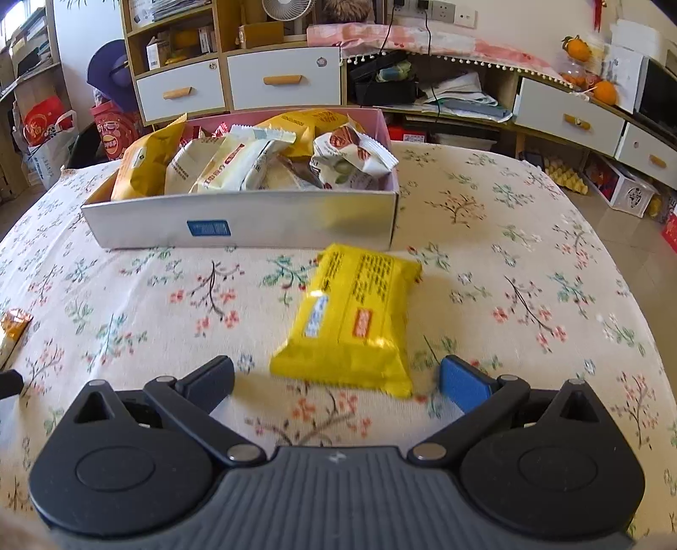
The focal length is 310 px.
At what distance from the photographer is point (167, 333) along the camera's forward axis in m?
0.164

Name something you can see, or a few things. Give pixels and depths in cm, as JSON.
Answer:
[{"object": "yellow snack pack", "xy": [353, 317], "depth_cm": 14.4}]

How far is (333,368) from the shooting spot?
0.456 feet

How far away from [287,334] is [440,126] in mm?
963

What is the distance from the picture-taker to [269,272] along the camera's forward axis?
196 millimetres

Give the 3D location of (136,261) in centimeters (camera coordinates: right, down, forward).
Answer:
(-15.9, -2.1, 21.4)

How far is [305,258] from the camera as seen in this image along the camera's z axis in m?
0.204

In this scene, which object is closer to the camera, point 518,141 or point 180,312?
point 180,312

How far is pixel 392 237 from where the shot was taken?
0.662 feet

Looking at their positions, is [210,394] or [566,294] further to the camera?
[566,294]

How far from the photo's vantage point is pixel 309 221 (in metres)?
0.194

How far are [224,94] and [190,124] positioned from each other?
2.368 feet

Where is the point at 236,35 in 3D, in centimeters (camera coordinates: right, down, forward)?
(-33.3, -84.5, 76.1)

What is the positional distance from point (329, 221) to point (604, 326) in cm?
20.6

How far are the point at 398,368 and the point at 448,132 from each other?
0.984m

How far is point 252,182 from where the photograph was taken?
202mm

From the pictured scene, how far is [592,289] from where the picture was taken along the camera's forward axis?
0.182 m

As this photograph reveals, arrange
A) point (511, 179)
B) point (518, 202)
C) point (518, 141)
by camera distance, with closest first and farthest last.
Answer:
1. point (518, 202)
2. point (511, 179)
3. point (518, 141)
